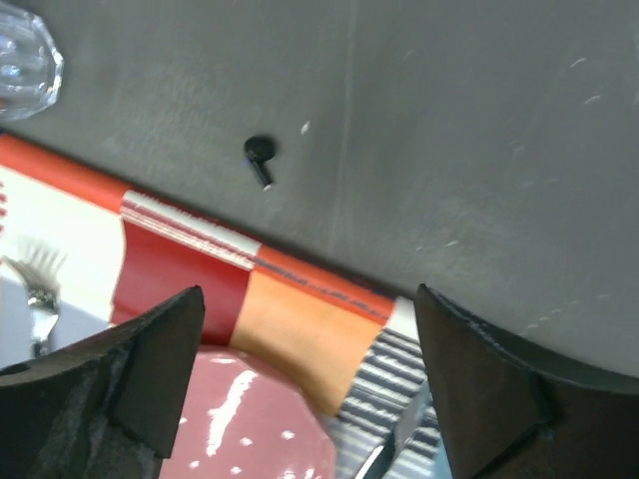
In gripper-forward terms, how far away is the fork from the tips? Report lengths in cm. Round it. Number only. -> 8
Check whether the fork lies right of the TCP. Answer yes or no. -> No.
